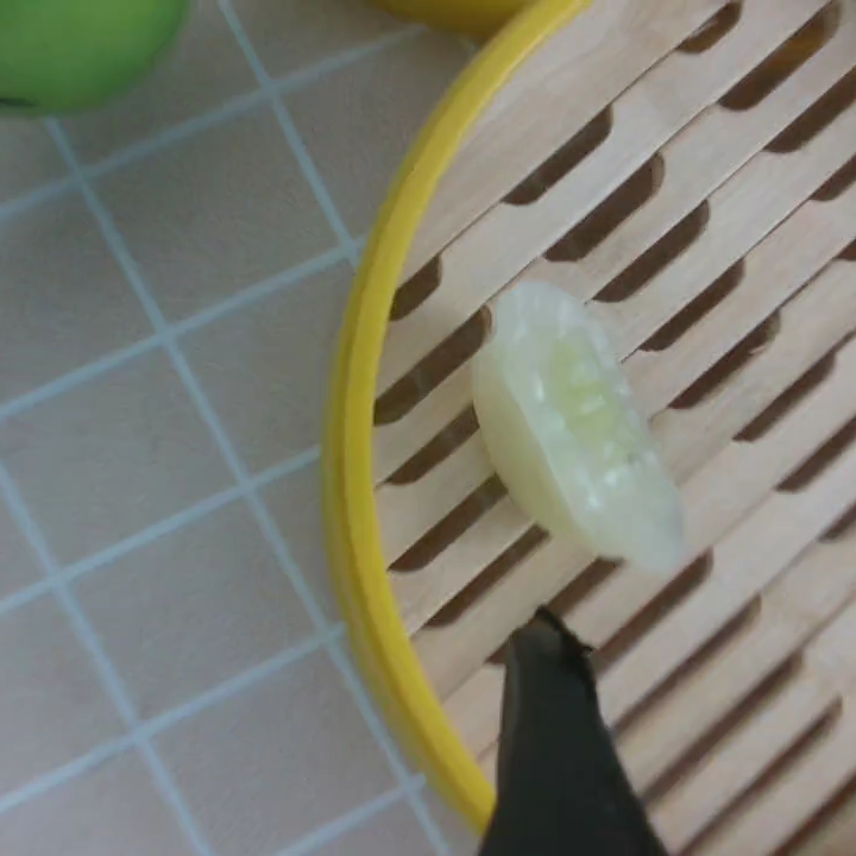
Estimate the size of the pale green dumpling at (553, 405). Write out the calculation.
Actual span ≈ 5.4 cm
Edge pixels: (503, 295), (621, 556)
Span in the image = √((621 - 503)² + (556 - 295)²) = 286 px
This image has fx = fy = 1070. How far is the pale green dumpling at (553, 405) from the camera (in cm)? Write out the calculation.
Depth = focal length × actual span / span in the image = 1070 × 5.4 / 286 = 20.2 cm
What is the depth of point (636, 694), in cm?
21.5
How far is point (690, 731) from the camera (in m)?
0.217
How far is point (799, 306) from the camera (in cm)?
22.1
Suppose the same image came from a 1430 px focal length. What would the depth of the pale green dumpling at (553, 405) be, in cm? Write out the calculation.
Depth = focal length × actual span / span in the image = 1430 × 5.4 / 286 = 27.0 cm
